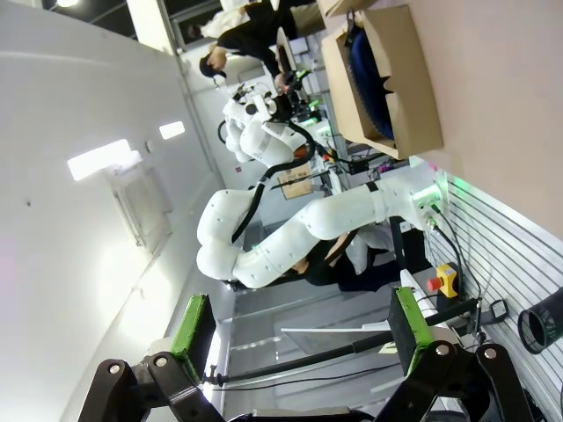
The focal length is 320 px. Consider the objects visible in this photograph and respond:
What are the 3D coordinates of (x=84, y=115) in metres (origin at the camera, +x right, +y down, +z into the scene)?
(-1.724, -0.903, 2.332)

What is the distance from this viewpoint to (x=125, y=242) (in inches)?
99.03

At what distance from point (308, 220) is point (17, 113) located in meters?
2.069

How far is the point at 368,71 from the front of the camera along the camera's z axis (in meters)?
0.464

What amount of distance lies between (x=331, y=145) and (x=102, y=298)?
2120mm

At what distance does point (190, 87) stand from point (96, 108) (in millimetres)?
3174

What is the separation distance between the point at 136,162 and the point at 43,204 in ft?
4.856

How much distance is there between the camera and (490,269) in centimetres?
64.4

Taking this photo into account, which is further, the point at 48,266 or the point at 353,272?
the point at 353,272

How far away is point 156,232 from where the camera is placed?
3.097m

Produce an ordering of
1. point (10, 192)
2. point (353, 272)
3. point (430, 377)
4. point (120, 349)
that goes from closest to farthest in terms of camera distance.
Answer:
1. point (430, 377)
2. point (10, 192)
3. point (120, 349)
4. point (353, 272)

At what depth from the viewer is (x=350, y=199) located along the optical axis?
85.2cm

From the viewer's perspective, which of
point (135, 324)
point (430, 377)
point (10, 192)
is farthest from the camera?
point (135, 324)

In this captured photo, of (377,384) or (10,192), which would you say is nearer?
(10,192)

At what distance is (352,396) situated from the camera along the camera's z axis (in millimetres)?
2946

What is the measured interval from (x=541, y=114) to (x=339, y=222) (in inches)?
24.82

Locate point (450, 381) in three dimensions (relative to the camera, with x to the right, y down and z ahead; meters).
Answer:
(0.056, 0.054, 0.085)

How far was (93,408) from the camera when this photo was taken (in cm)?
7.1

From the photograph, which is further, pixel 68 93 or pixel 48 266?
pixel 68 93

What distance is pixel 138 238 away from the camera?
2.724m

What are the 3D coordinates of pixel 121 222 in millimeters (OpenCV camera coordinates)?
(-1390, 38, 2548)

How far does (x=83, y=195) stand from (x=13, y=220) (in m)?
0.751

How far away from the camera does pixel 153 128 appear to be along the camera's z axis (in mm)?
3676
